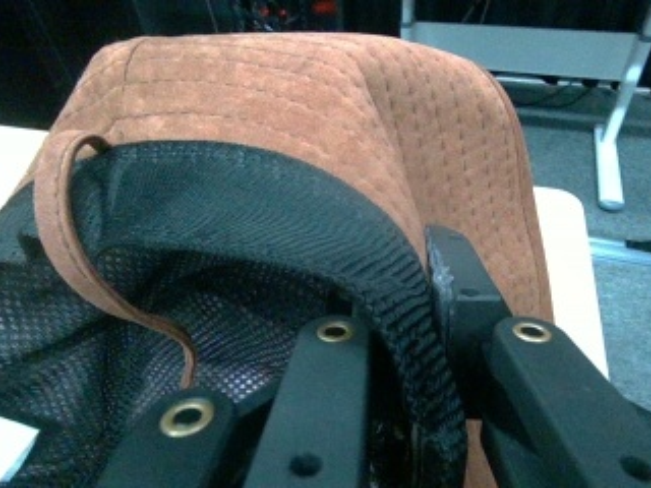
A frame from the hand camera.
Need to know if the spot at (291, 369) is further from the camera than the spot at (491, 129). Answer: No
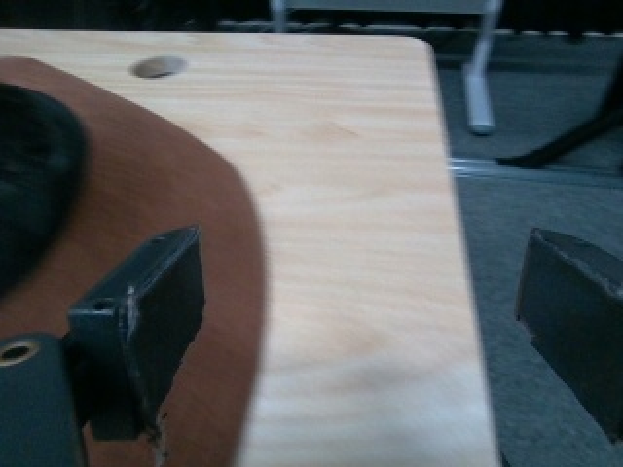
Need to know if the spot at (493, 176) is further from the camera than the brim at (131, 183). Answer: Yes
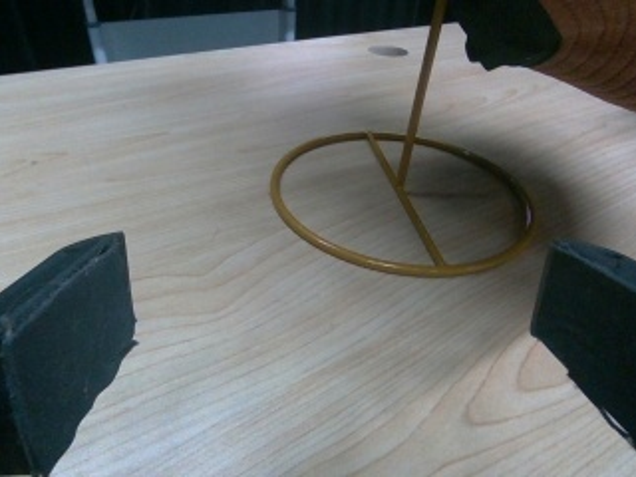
Need to know if the spot at (225, 390) is further from the camera than the spot at (245, 148). Answer: No
